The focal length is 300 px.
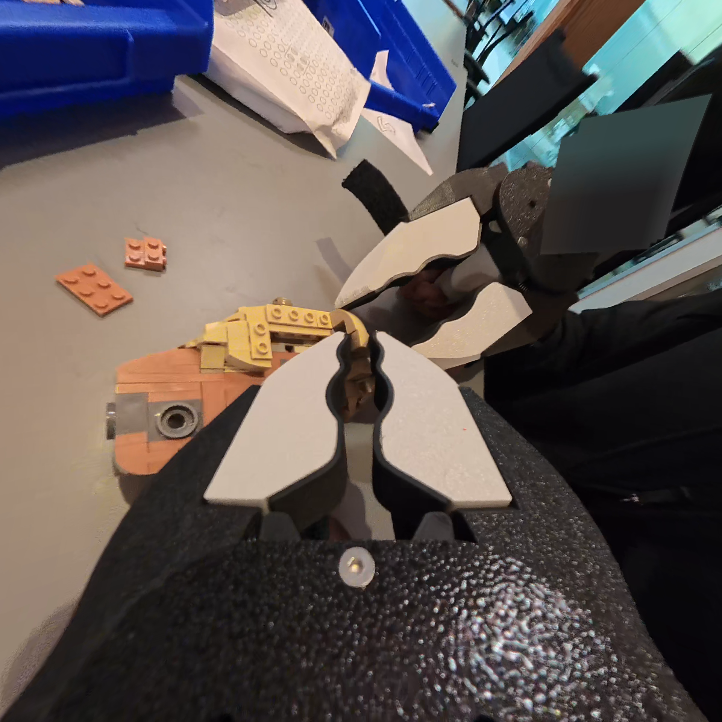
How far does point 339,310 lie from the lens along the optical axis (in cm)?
14.2

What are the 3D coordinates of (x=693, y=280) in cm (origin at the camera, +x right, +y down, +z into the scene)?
(185.9, -44.8, 169.1)

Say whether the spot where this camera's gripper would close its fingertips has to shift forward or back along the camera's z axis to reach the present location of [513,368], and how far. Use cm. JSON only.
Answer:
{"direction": "forward", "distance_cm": 22.4}

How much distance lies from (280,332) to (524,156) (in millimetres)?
4913

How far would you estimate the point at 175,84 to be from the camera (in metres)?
0.228

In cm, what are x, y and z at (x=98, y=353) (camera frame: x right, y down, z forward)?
(-11.7, -0.3, 13.5)

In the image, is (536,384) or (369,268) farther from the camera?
(536,384)

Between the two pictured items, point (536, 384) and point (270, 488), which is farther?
point (536, 384)

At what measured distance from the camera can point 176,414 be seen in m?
0.110

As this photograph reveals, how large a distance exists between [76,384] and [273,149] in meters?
0.236

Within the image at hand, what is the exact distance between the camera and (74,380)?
0.416ft

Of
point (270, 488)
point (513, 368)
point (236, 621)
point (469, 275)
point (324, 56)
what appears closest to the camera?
point (236, 621)

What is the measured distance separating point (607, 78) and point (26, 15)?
502.3 centimetres

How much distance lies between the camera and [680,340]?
279 millimetres

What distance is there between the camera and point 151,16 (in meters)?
0.168

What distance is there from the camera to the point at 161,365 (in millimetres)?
110

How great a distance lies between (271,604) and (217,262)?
0.612 ft

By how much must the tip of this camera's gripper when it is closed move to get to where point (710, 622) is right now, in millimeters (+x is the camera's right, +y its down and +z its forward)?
(198, 159, 29)

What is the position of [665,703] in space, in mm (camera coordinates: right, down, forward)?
(40, 45, 40)

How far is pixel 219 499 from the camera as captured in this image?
0.063 metres

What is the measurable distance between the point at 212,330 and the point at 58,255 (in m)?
0.094

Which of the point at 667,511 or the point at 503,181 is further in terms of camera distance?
the point at 667,511

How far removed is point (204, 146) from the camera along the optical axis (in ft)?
0.716

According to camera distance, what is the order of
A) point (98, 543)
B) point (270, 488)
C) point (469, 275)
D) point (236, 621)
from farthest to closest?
point (469, 275)
point (98, 543)
point (270, 488)
point (236, 621)

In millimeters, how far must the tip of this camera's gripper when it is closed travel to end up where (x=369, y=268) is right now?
35

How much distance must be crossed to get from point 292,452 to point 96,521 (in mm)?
100

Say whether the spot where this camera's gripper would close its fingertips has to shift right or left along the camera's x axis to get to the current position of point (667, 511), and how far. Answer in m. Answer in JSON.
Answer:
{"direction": "right", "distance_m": 0.214}
